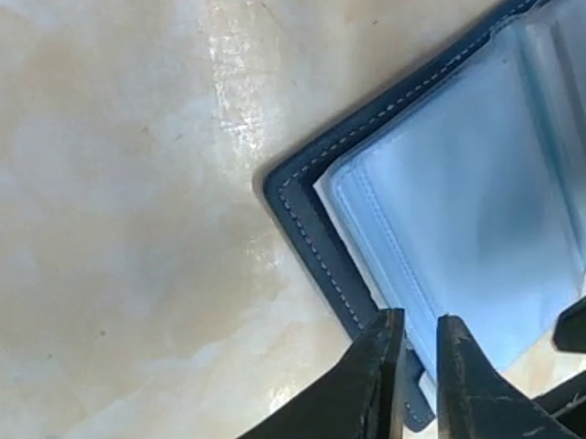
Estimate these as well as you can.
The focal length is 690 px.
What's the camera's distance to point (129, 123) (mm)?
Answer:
150 mm.
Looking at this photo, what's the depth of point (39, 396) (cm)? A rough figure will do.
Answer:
16 cm.
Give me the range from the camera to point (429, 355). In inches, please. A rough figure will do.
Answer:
8 in.
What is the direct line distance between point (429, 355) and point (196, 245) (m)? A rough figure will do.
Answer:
0.08 m.
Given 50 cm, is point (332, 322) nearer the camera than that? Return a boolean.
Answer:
True
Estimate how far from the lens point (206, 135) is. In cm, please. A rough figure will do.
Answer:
16 cm.
